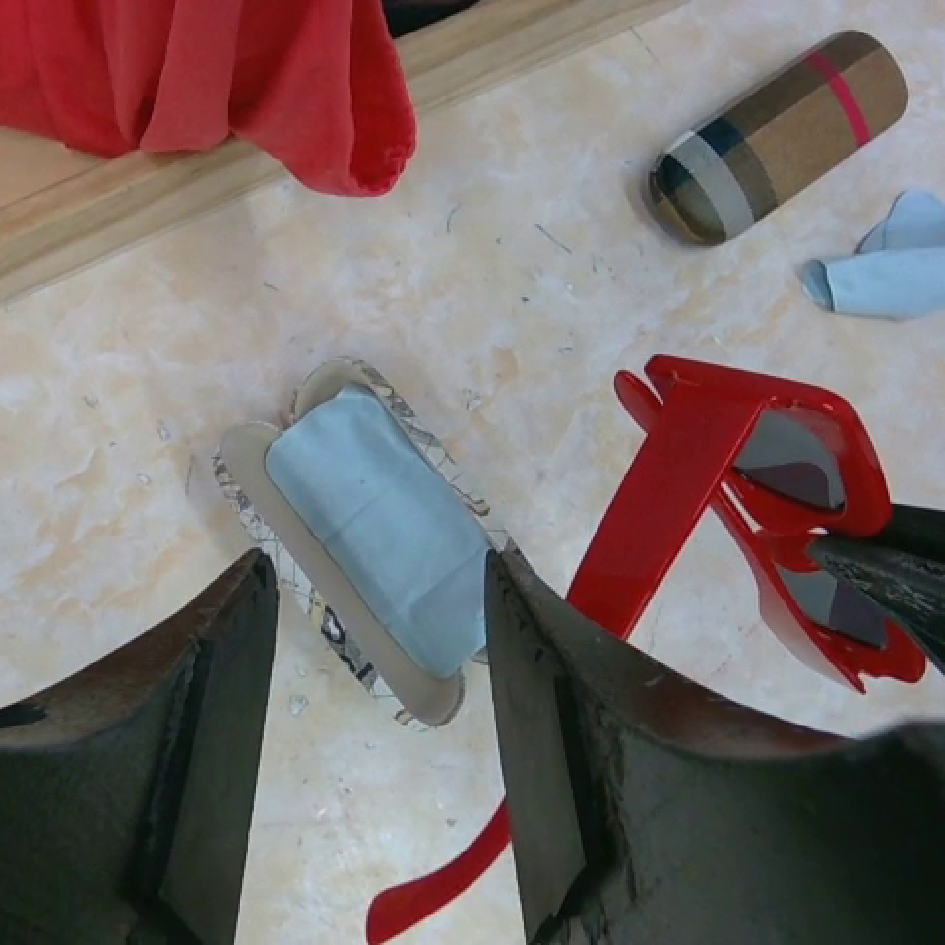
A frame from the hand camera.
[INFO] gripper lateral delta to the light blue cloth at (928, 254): right by 28.1 cm
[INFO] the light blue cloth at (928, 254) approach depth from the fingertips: 26.0 cm
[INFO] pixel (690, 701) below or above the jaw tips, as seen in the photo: below
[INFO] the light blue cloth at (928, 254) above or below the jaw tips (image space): above
